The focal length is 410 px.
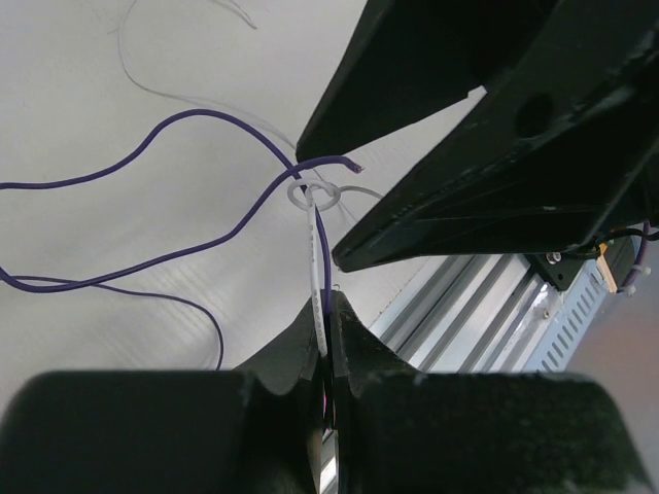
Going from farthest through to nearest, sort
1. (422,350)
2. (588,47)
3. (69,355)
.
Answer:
1. (422,350)
2. (69,355)
3. (588,47)

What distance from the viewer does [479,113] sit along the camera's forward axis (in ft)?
0.298

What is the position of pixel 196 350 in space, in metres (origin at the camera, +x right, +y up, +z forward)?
(-0.082, -0.059, 0.244)

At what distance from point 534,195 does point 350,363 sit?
0.066 metres

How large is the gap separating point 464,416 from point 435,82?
5.51 inches

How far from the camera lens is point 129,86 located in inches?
10.10

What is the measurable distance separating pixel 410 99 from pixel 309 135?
40 mm

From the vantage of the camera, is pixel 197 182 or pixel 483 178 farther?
pixel 197 182

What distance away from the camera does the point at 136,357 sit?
0.230 metres

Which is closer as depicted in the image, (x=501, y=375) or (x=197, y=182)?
(x=501, y=375)

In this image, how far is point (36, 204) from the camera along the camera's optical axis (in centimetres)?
22.4

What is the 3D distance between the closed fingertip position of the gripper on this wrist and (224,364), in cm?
13.0

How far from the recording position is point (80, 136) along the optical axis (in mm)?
240

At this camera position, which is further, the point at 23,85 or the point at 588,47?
the point at 23,85

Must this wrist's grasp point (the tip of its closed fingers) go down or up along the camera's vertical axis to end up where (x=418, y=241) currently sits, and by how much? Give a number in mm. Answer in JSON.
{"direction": "up", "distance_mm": 21}

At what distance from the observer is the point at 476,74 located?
0.149 m

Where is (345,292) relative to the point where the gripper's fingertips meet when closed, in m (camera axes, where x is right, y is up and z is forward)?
(0.011, -0.011, 0.143)

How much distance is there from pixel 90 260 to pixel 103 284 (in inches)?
0.61

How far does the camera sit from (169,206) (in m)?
0.253

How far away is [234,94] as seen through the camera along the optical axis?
0.285 meters

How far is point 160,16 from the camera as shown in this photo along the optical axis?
27.3 centimetres

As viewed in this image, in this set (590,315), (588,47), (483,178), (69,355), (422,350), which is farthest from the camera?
(590,315)

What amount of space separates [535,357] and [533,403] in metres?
0.370

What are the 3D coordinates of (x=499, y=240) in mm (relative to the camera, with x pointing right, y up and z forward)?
(53, 4, 128)

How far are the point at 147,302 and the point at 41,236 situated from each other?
0.067 m

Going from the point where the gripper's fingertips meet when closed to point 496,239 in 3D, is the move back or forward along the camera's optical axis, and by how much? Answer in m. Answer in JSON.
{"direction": "back", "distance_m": 0.021}

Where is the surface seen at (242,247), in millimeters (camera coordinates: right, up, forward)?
(-59, 4, 267)
